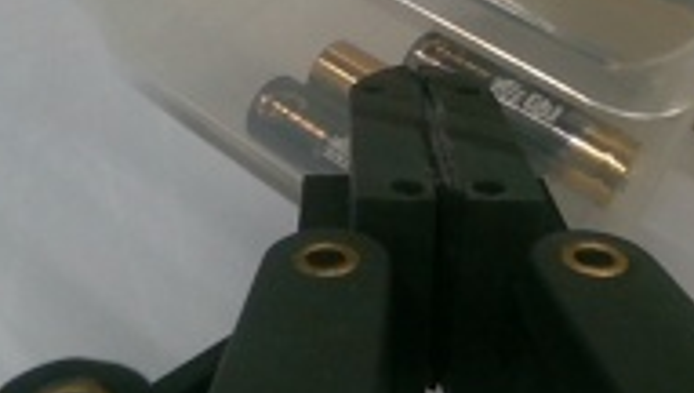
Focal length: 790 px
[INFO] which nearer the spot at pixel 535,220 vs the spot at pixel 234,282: the spot at pixel 535,220
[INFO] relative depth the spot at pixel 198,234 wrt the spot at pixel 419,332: 87 mm
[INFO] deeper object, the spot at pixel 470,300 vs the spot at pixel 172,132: the spot at pixel 172,132
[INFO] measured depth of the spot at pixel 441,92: 100 mm
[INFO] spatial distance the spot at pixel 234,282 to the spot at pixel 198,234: 14 mm
